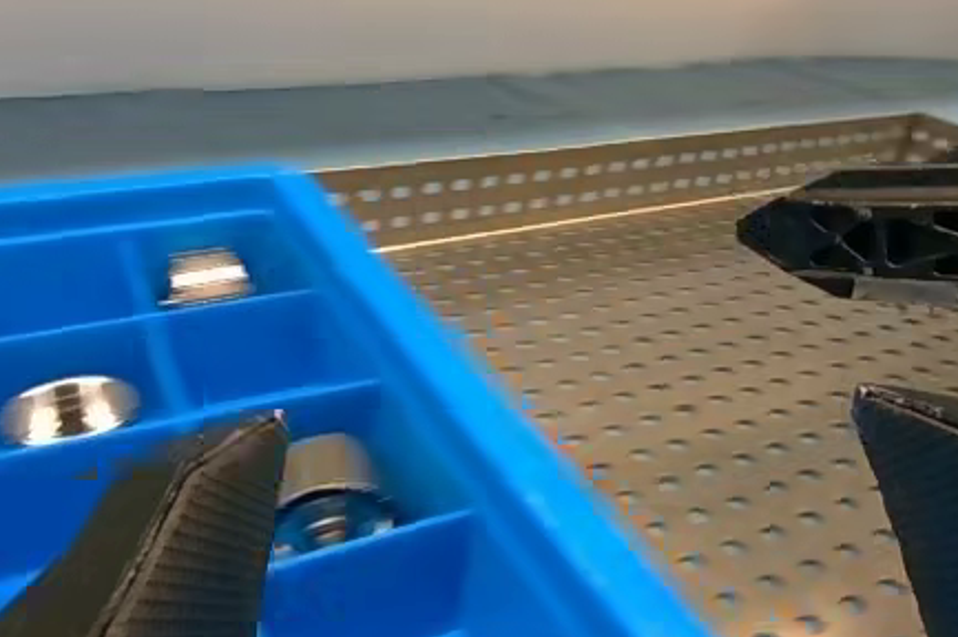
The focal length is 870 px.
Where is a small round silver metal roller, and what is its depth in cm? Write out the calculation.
Location: (71, 408)
Endpoints: (0, 421), (135, 395)
Apparent span = sqrt((135 - 0)**2 + (421 - 395)**2) = 137 px
Real span ~ 3.3 cm
Distance from the camera = focal length * real span / apparent span = 870 * 3.3 / 137 = 21.0 cm
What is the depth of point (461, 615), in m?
0.203
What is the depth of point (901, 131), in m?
0.546
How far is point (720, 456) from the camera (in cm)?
27.6
